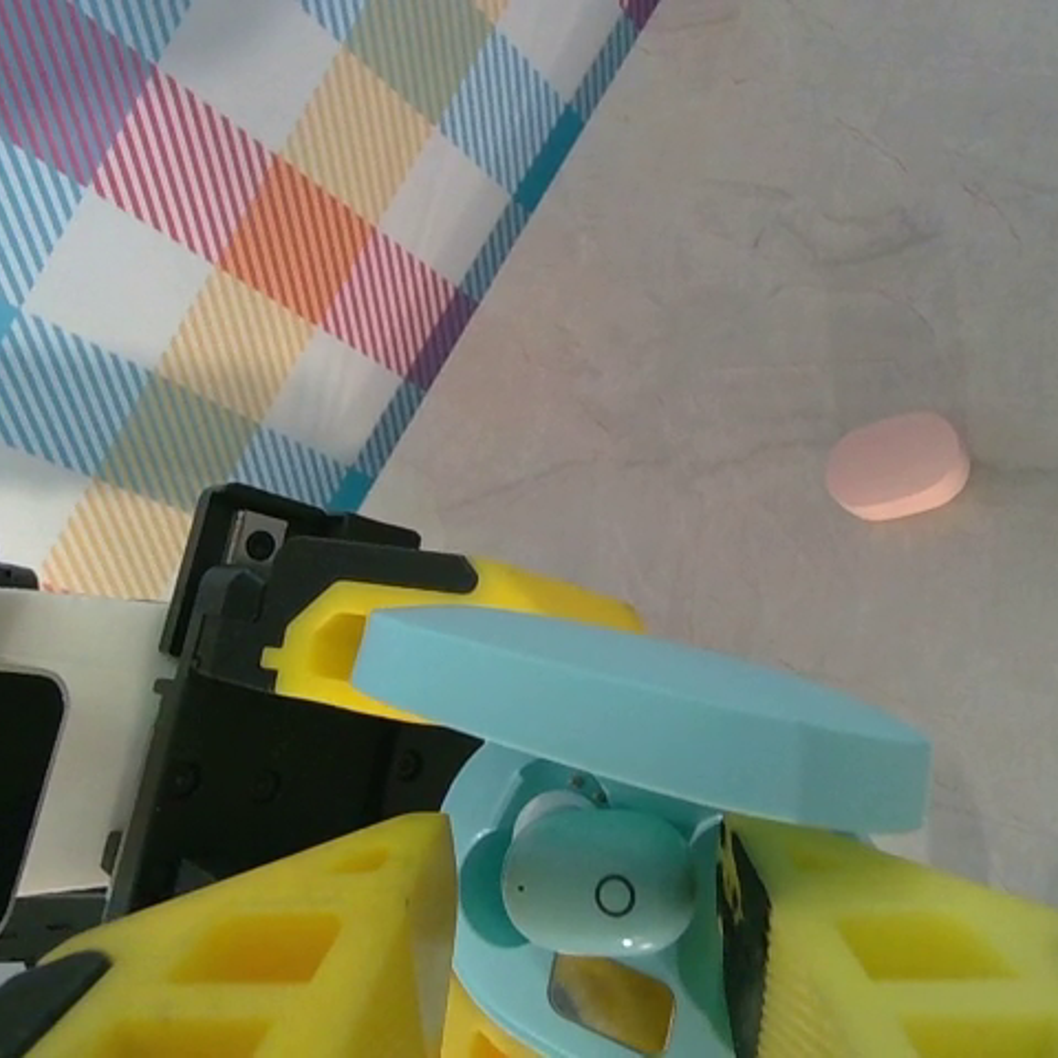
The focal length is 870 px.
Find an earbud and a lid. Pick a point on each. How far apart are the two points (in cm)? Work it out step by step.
Earbud: at (598, 880), depth ≈ 9.3 cm
Lid: at (682, 721), depth ≈ 7.3 cm
Difference in the image plane ≈ 2.2 cm
Depth difference = 9.3 − 7.3 = 2.0 cm
Distance = √(difference in the image plane² + depth difference²) = √(2.2² + 2.0²) = 3.0 cm
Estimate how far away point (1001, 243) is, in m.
0.40
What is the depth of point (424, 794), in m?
0.18
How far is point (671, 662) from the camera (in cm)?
9.0
